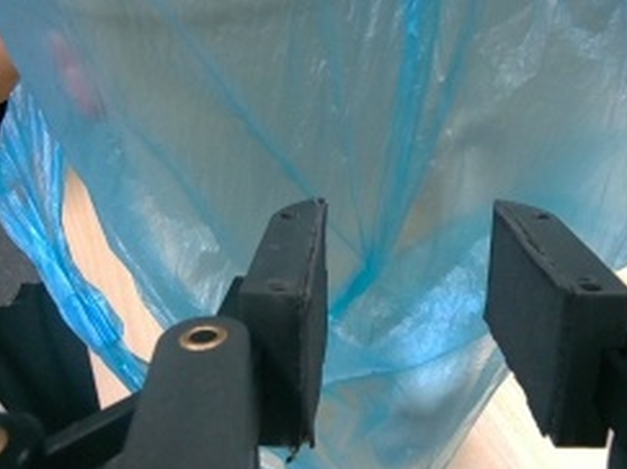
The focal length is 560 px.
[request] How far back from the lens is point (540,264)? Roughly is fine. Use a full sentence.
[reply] The distance from the camera to point (540,264) comes out to 8 cm.
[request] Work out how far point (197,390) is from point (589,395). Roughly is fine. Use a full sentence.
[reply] The real-world distance between point (197,390) and point (589,395) is approximately 5 cm.
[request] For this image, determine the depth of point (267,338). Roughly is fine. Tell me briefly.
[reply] The distance between the lens and point (267,338) is 7 cm.
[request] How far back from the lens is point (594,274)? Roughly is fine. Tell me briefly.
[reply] Point (594,274) sits 7 cm from the camera.
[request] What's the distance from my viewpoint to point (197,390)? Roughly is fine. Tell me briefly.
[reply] The range from the camera to point (197,390) is 6 cm.
